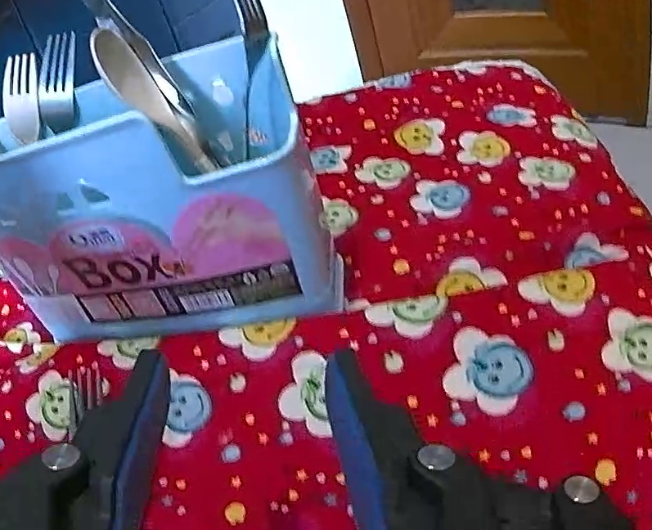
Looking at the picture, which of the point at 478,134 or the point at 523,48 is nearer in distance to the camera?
the point at 478,134

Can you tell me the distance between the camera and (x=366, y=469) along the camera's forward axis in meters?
0.089

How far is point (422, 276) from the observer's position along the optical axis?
27.0cm

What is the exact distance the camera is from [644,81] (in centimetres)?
113.9

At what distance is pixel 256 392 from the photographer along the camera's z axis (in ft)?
0.752

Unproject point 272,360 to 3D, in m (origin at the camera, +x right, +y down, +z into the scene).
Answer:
(-0.025, 0.046, 0.236)

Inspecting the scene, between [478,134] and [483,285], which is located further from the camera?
[478,134]

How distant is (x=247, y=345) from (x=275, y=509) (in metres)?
0.085

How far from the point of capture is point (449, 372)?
0.213 m

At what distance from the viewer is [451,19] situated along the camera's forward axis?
122.3 cm

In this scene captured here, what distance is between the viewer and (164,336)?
0.867 ft

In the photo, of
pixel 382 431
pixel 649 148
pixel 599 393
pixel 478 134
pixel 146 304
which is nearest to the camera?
pixel 382 431

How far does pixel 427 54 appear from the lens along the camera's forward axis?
52.00 inches

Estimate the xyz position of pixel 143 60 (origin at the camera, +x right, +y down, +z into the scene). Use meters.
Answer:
(-0.083, -0.096, 0.209)

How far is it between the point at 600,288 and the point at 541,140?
0.148 meters

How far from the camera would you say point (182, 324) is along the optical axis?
0.259 meters

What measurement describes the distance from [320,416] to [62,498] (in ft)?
0.509

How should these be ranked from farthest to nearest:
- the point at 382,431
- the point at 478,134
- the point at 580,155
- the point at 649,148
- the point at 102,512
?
the point at 649,148 > the point at 478,134 > the point at 580,155 > the point at 382,431 > the point at 102,512

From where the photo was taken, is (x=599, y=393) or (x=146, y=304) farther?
(x=146, y=304)

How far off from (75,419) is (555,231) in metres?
0.280

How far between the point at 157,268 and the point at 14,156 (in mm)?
87

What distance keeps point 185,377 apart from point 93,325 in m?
0.072

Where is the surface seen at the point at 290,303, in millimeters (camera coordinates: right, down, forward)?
(-18, 20, 252)
